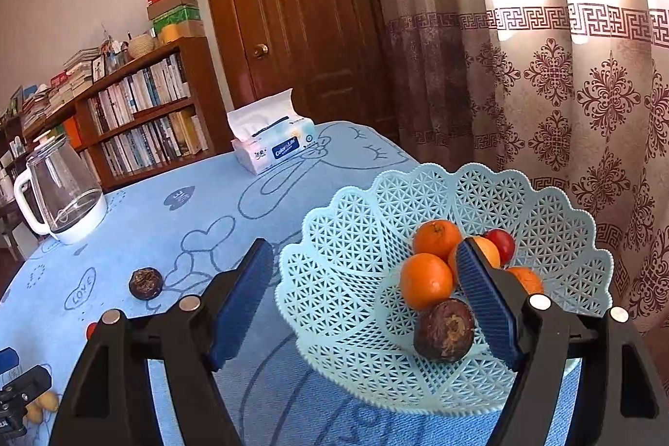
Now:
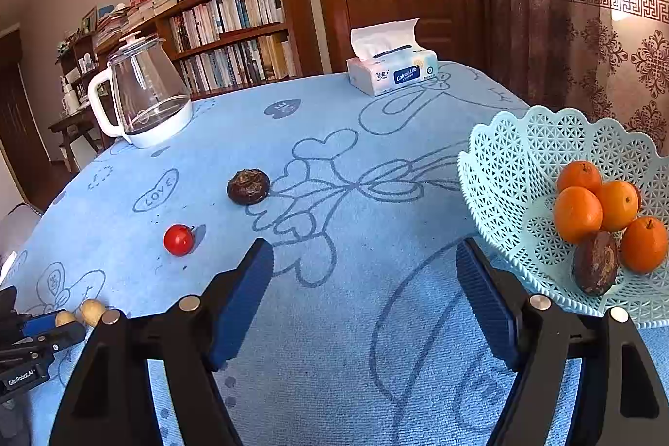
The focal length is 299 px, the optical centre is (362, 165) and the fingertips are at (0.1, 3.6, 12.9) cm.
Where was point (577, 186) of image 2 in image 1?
[422, 253]
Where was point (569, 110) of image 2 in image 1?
[425, 165]
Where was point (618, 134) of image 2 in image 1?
[484, 177]
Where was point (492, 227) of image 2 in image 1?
[330, 309]
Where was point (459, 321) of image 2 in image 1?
[309, 396]
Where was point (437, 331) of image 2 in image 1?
[290, 405]
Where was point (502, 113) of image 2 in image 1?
[343, 189]
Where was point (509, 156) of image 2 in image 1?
[358, 230]
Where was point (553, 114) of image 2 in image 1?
[406, 175]
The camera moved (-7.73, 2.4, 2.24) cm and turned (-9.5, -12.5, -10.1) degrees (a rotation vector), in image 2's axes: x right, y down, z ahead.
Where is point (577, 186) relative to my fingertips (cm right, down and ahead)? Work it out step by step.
In image 1: (422, 253)
Lens distortion: too large to triangulate
Depth by eye: about 17.0 cm
Right of the camera: about 15.1 cm
Down from the camera: about 1.5 cm
Offset = (right, down, depth) - fingertips = (15.1, 1.5, 17.0) - (0.1, 3.6, 12.9) = (15.0, -2.1, 4.1) cm
Would the fingertips close on that exact spot? no
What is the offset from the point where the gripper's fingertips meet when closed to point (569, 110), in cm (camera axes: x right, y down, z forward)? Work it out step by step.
In image 1: (425, 165)
Lens distortion: too large to triangulate
Depth by eye: about 22.6 cm
Right of the camera: about 19.3 cm
Down from the camera: about -5.2 cm
Offset = (right, down, depth) - fingertips = (19.3, -5.2, 22.6) - (0.1, 3.6, 12.9) = (19.2, -8.8, 9.7) cm
Would the fingertips close on that exact spot? no
